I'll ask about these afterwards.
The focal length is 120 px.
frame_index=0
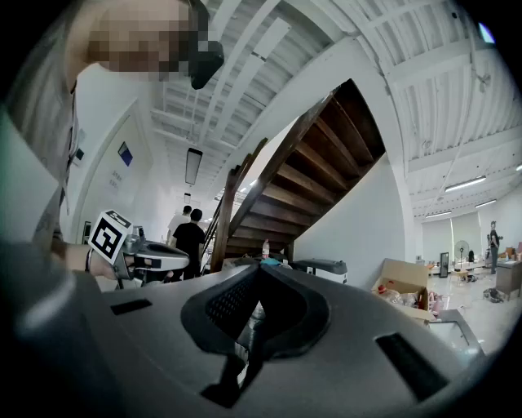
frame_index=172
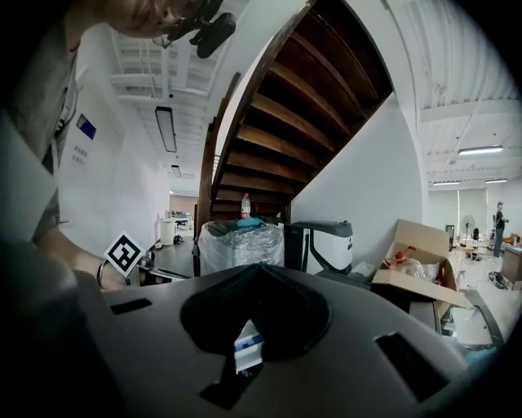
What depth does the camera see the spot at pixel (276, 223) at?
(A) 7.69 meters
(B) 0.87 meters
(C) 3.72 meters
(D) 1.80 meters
D

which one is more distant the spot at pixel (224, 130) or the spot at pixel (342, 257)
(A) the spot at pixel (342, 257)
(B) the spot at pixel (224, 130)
B

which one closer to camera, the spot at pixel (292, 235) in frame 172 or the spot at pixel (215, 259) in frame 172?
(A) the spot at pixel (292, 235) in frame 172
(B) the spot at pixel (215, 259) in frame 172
B

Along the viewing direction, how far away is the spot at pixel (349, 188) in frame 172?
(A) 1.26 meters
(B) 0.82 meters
A

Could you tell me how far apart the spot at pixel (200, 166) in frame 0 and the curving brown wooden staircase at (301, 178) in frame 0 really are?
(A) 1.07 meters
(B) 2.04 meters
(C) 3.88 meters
B

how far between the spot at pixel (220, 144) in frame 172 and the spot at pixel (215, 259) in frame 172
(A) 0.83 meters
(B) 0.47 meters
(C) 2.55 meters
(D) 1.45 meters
D

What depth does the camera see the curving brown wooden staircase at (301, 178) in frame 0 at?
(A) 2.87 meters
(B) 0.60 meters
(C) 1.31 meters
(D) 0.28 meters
C

